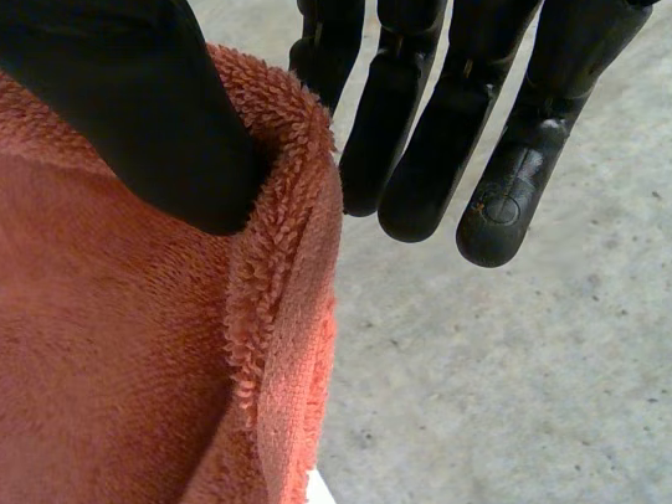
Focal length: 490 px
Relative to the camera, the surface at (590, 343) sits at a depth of 22in.
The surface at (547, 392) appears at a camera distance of 22in.
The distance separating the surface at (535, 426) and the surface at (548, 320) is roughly 5in.
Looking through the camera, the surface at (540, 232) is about 23in away.
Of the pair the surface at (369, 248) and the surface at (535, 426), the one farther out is the surface at (369, 248).
